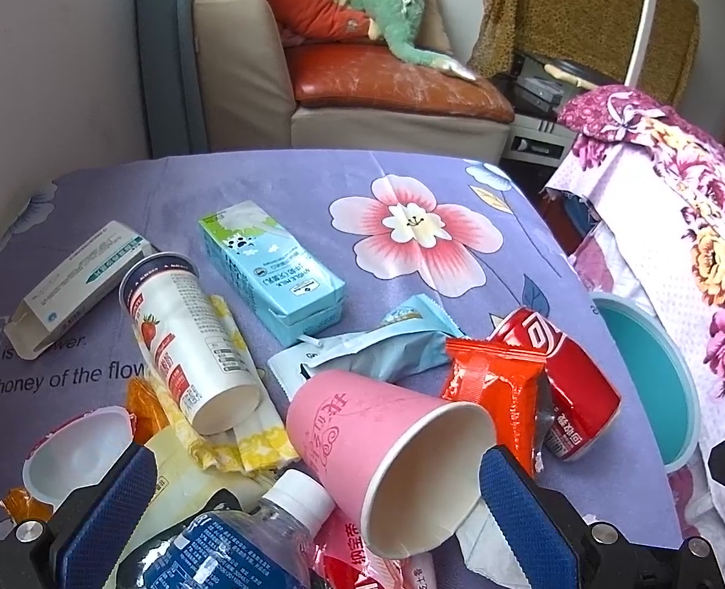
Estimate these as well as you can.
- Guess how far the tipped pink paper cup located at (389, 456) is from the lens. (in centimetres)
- 12.4 centimetres
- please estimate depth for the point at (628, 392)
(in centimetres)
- 27.3 centimetres
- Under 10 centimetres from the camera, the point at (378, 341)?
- No
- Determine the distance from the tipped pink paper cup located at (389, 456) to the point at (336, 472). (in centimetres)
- 2.8 centimetres
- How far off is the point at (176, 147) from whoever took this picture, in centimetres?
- 90.7 centimetres
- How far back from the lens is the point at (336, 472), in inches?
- 5.5 inches
